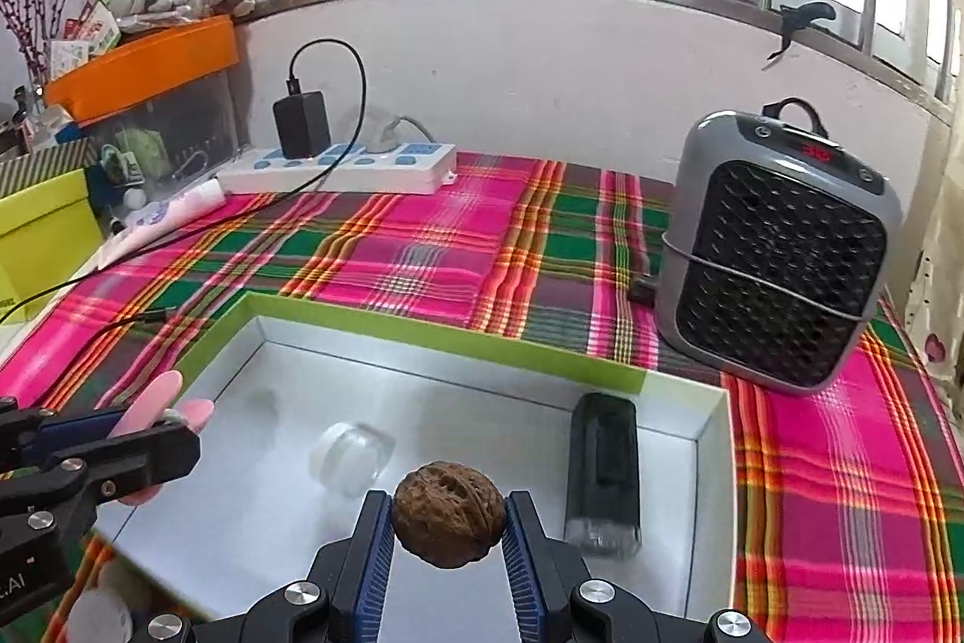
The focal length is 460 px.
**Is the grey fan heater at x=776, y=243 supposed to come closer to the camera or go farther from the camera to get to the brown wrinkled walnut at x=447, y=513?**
Closer.

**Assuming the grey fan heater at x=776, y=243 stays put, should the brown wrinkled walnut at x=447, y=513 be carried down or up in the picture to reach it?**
Up.

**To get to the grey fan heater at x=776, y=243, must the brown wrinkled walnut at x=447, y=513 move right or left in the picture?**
Right.

